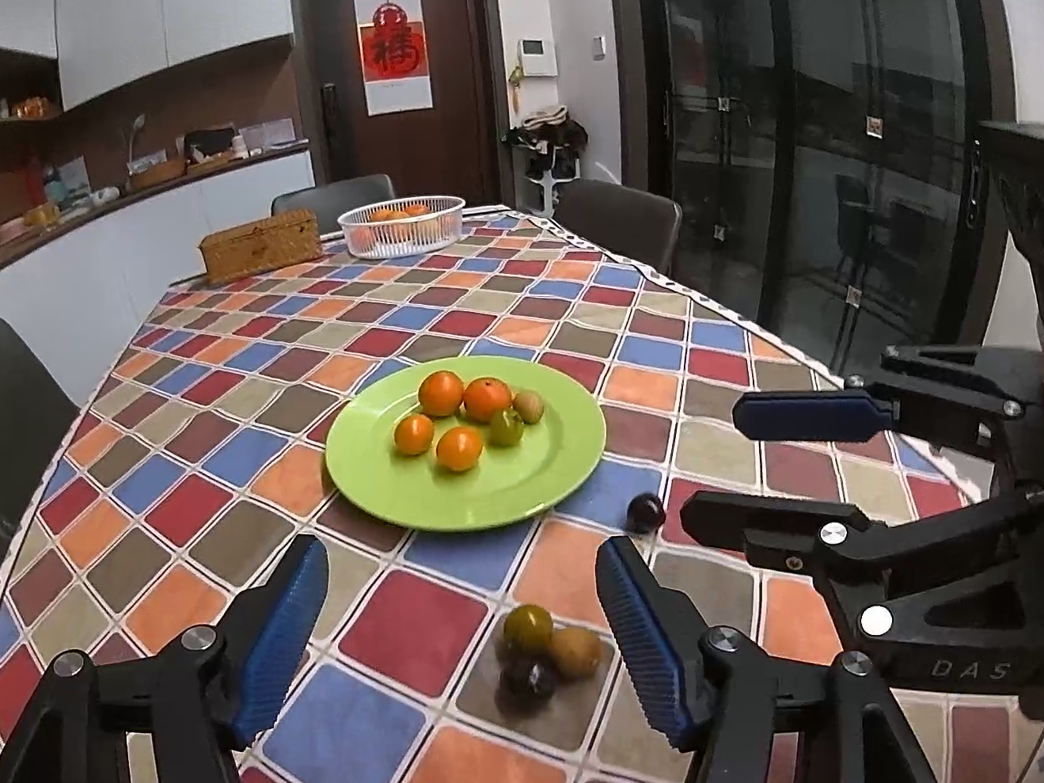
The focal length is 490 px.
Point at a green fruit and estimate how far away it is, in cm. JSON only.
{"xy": [504, 427], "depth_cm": 37.2}
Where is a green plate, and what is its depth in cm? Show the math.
Location: (517, 481)
Edge pixels: (327, 443), (604, 443)
Span in the image = 604 − 327 = 277 px
True span ≈ 21.6 cm
Depth = focal length × true span / span in the image = 490 × 21.6 / 277 = 38.2 cm
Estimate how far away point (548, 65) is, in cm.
195.1
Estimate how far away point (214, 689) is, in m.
0.066
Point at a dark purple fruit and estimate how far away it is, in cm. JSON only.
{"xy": [645, 517], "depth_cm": 29.2}
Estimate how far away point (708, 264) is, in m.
1.702
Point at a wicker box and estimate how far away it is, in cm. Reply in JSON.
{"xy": [275, 242], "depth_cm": 90.6}
